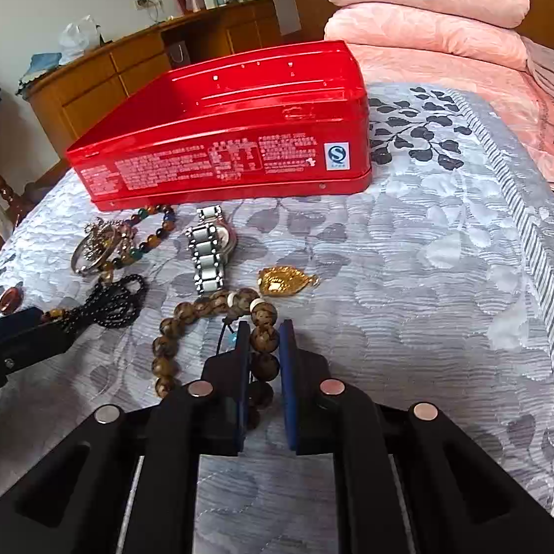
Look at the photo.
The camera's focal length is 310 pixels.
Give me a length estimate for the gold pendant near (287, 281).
About 3.2 cm.

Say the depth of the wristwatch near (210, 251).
About 16.6 cm.

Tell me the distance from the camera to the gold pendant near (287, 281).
About 15.7 cm.

